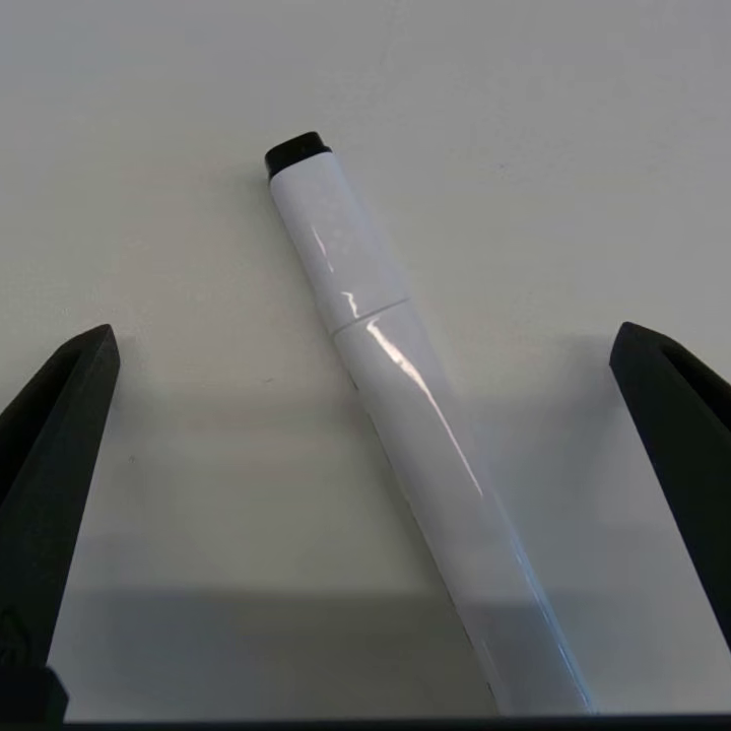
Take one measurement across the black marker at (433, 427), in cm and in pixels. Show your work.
Physical span ≈ 1.6 cm
Edge pixels: (384, 450), (464, 413)
Span in pixels = √((464 − 384)² + (450 − 413)²) = 88 px
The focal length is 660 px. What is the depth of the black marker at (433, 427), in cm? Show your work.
Depth = focal length × physical span / span in pixels = 660 × 1.6 / 88 = 12.0 cm
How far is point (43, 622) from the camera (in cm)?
8.3
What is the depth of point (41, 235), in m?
0.13
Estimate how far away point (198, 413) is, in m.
0.13
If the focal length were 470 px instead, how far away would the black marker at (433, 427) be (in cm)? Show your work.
Depth = focal length × physical span / span in pixels = 470 × 1.6 / 88 = 8.5 cm
